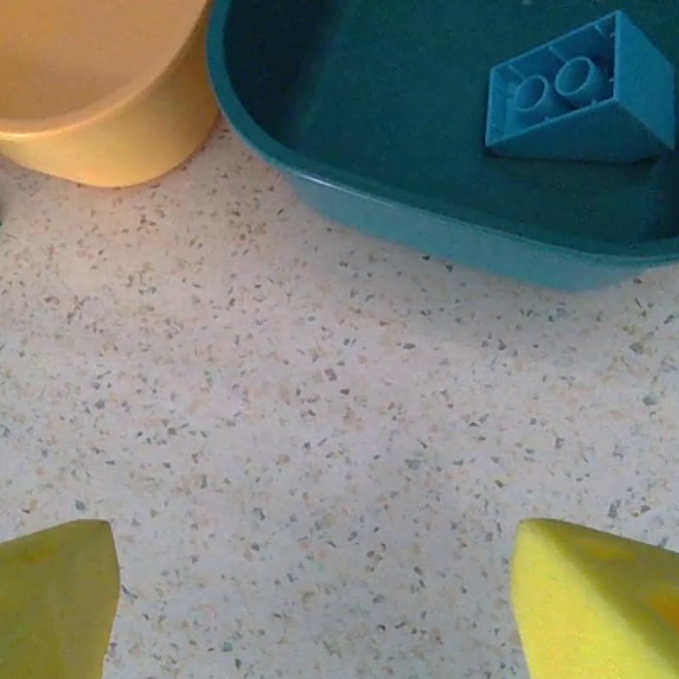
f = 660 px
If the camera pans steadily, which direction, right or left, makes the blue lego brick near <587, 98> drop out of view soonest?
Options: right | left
left
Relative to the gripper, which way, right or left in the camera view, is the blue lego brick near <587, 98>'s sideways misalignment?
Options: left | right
right
